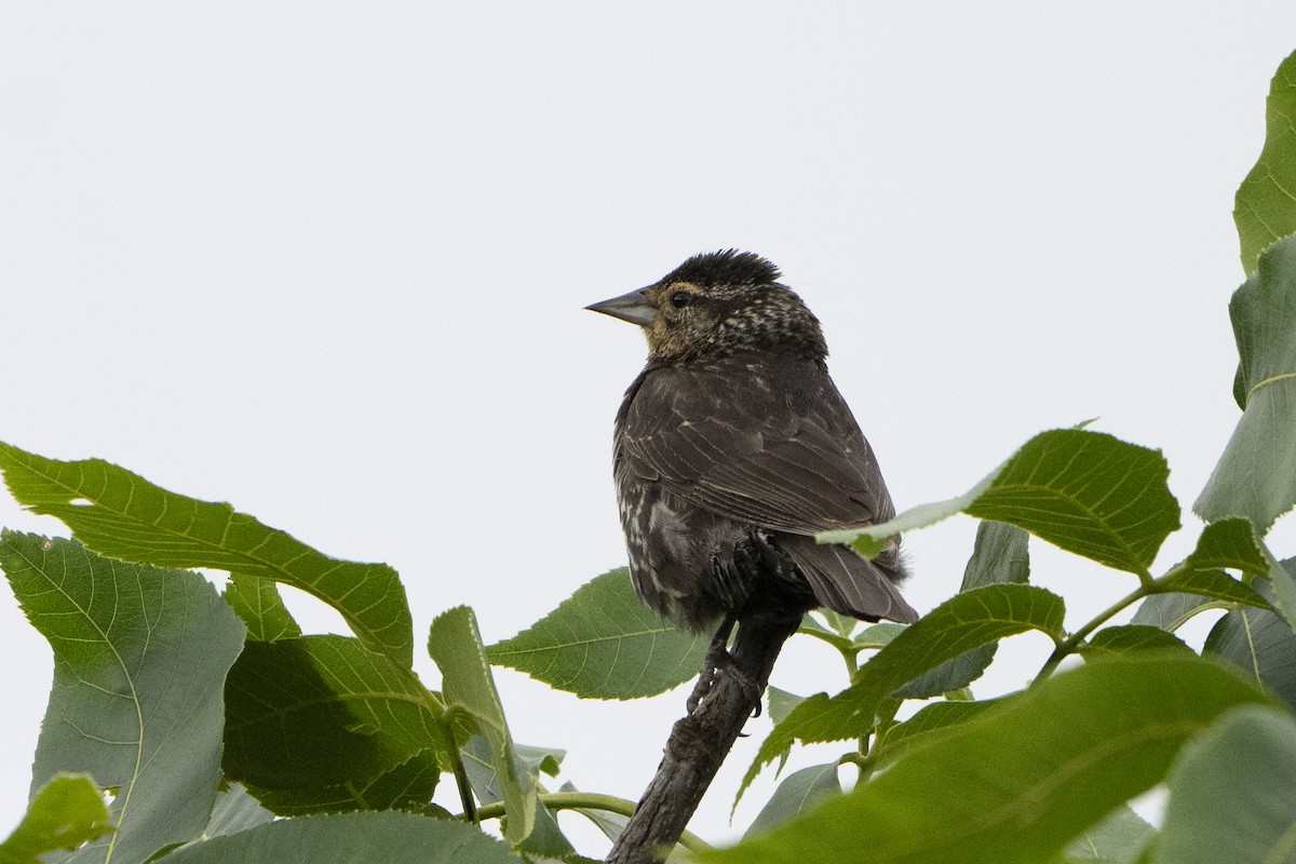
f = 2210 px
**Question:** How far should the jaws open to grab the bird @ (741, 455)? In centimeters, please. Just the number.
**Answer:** 7.5

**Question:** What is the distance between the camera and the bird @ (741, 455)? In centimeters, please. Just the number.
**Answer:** 65.1

